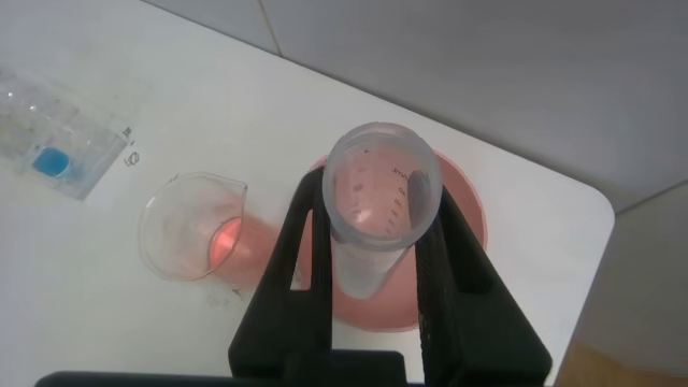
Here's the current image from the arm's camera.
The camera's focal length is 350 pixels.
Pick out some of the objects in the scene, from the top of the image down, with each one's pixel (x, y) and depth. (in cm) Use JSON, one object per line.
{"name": "glass beaker", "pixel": [197, 226], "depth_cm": 35.7}
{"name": "pink bowl", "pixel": [393, 307], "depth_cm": 28.1}

